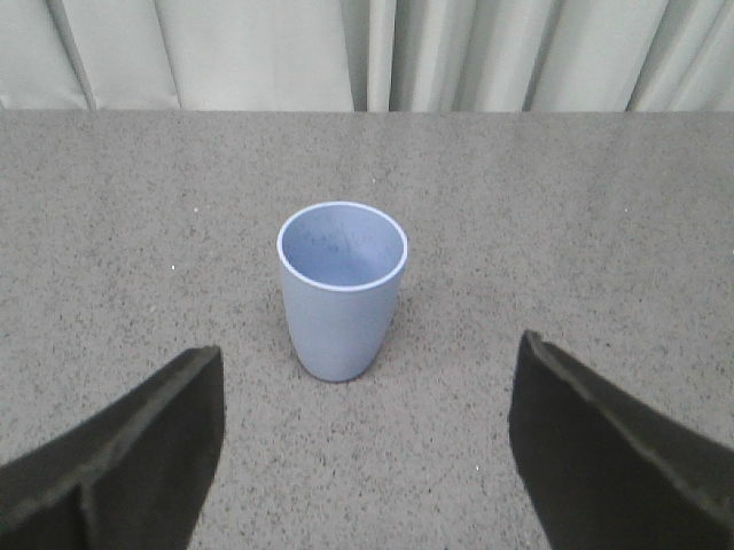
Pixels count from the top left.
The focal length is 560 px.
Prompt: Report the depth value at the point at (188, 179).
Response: 21.2 in

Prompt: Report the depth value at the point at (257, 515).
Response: 12.4 in

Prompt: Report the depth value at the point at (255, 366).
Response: 15.3 in

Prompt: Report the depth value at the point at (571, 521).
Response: 3.5 in

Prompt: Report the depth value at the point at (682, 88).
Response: 28.3 in

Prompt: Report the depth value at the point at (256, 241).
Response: 19.0 in

